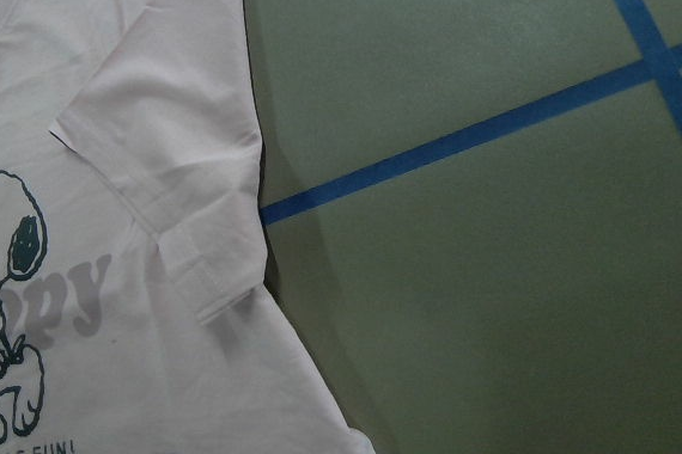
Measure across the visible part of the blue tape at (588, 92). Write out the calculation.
Physical size: about 19.4 cm
Opposite edges: (260, 215), (650, 68)
Size in the image = sqrt((650 - 260)^2 + (215 - 68)^2) = 417 px
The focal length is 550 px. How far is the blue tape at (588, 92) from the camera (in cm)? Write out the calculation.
Distance = focal length * physical size / size in the image = 550 * 19.4 / 417 = 25.6 cm
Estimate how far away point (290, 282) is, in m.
0.285
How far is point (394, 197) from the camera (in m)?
0.270
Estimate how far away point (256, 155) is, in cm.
29.5
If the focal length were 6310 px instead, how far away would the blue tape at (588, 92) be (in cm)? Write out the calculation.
Distance = focal length * physical size / size in the image = 6310 * 19.4 / 417 = 293.6 cm
